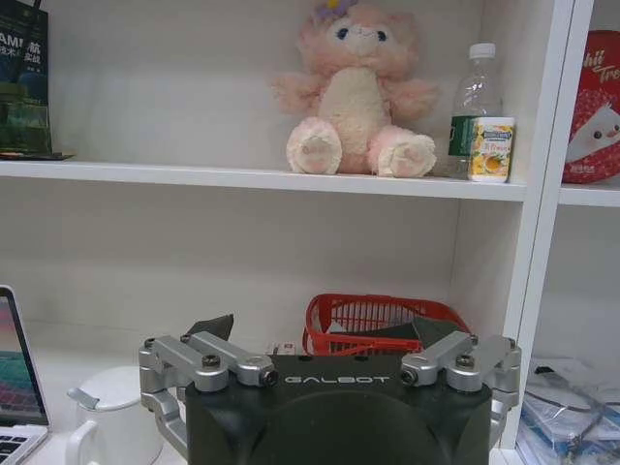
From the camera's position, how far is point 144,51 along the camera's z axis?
67.1 cm

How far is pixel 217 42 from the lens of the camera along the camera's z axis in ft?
2.149

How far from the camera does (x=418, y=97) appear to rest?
0.542 m

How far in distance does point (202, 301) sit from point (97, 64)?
0.484 m

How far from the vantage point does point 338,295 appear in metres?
0.712

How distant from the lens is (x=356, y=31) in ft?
1.753

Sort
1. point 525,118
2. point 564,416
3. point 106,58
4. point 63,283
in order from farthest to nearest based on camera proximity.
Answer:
point 63,283
point 106,58
point 564,416
point 525,118

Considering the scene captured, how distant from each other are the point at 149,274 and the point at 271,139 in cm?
36.4

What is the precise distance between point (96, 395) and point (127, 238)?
0.388 m

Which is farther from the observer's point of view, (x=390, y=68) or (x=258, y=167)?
(x=258, y=167)

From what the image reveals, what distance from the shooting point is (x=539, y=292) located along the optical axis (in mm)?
451

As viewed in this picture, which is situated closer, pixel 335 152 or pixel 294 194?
pixel 335 152

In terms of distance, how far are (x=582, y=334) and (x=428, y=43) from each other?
598 millimetres

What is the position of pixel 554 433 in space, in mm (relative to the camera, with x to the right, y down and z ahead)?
(314, 253, 477)

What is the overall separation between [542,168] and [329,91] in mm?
296

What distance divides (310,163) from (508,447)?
0.453m

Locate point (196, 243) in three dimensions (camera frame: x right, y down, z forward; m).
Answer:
(-0.215, 0.017, 0.734)

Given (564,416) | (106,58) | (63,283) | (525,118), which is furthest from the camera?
(63,283)

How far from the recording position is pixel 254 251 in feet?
2.380

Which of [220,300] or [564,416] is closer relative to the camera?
[564,416]

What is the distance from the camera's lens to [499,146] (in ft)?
1.518

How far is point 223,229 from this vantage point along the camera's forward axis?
2.370 ft

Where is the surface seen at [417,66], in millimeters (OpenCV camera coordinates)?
(184, -283, 632)
